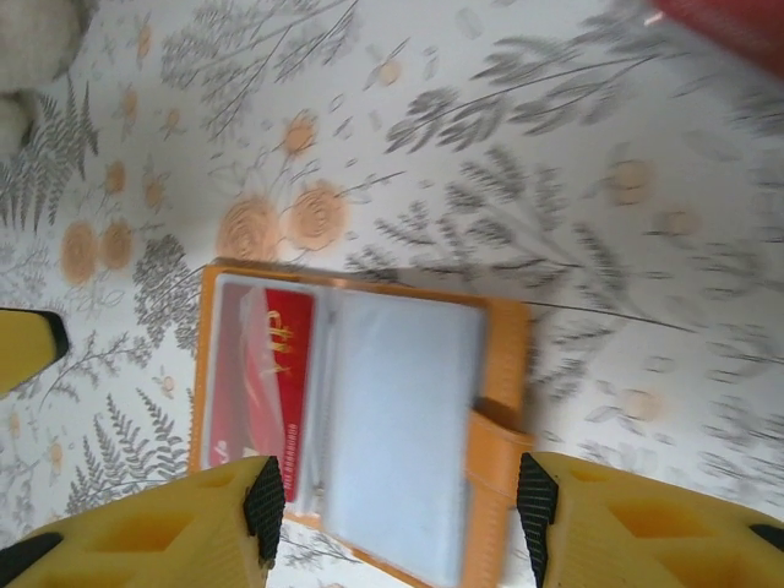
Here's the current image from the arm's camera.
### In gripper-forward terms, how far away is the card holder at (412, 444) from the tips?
0.054 meters

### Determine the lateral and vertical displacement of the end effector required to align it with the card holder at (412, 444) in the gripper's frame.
0.005 meters to the right, 0.042 meters down

